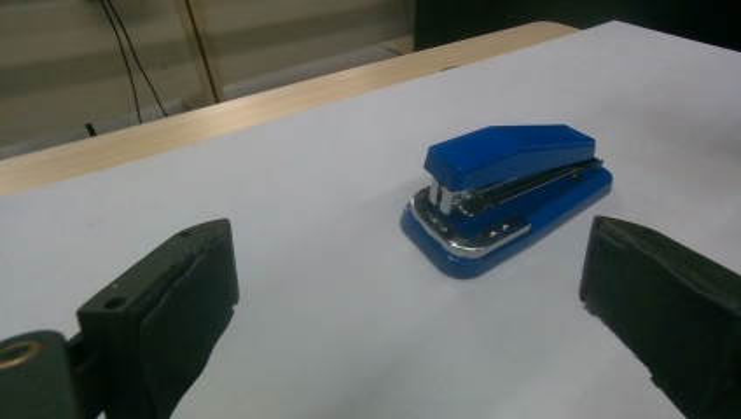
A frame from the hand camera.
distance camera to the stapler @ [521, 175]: 19.3 centimeters
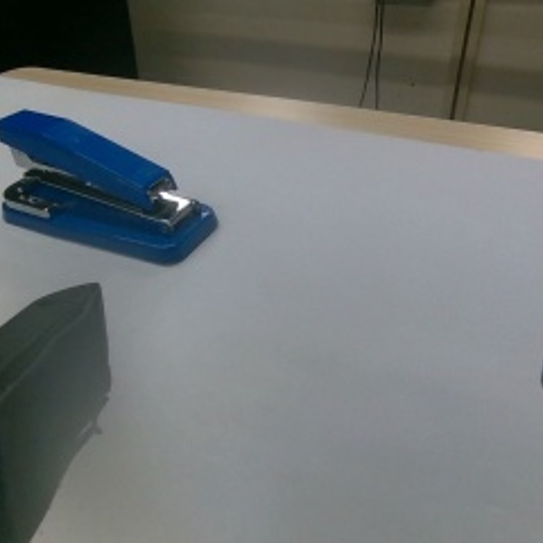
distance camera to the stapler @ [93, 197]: 27.5 centimeters
